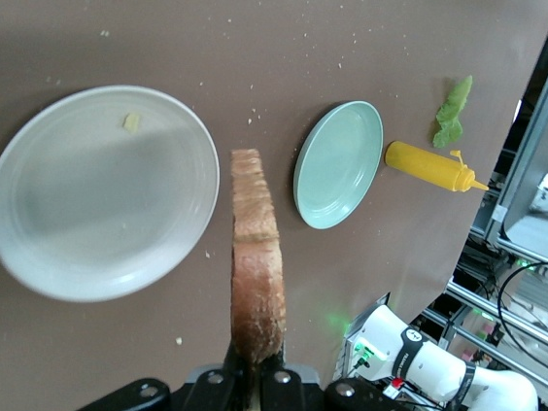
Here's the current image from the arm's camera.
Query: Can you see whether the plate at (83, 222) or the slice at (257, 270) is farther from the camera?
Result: That would be the plate.
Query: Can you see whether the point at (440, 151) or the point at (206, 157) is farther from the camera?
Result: That would be the point at (440, 151).
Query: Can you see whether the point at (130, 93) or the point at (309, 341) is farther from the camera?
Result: That would be the point at (309, 341).
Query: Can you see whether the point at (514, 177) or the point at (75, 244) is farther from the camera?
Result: That would be the point at (514, 177).
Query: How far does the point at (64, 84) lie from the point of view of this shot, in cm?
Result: Roughly 28.8 cm.
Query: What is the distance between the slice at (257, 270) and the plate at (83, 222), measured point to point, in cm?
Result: Best guess: 26.8 cm.
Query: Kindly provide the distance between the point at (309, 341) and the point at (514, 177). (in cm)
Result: I'd say 155.1 cm.
